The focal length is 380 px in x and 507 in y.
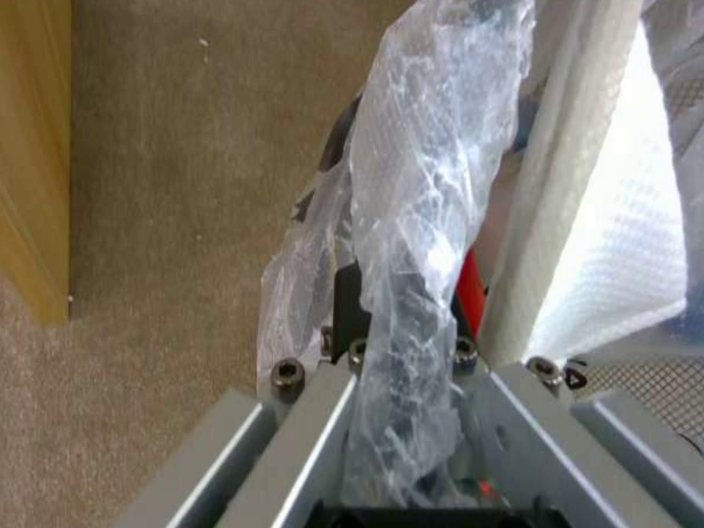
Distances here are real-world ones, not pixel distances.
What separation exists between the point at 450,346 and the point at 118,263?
48.7cm

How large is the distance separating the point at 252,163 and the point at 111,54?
9.12 inches

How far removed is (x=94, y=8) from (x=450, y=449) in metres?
0.704

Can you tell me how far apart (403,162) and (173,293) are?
17.61 inches

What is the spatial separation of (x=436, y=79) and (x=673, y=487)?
92 mm

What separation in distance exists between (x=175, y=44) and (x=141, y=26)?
0.170ft

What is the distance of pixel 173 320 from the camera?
0.476 meters

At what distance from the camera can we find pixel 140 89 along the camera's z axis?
0.551m

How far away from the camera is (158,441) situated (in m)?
0.432

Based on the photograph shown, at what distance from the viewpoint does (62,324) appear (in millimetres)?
426

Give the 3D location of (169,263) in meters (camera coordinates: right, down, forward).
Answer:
(-0.238, -0.001, 0.494)

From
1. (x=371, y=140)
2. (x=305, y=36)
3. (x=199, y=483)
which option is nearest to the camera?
(x=199, y=483)

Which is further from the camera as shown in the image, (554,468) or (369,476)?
(369,476)

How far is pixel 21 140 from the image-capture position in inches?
12.58

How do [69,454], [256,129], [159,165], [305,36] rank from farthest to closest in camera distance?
[305,36], [256,129], [159,165], [69,454]

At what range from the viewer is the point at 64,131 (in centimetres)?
46.5

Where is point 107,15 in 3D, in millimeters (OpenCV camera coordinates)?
(-371, -282, 569)

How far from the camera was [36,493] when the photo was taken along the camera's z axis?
376 millimetres

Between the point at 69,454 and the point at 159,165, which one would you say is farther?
the point at 159,165

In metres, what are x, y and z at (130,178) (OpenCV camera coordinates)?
(-0.298, -0.087, 0.507)

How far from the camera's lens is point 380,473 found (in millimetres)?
89

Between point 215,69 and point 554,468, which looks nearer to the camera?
point 554,468

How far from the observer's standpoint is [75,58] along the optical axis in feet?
1.733
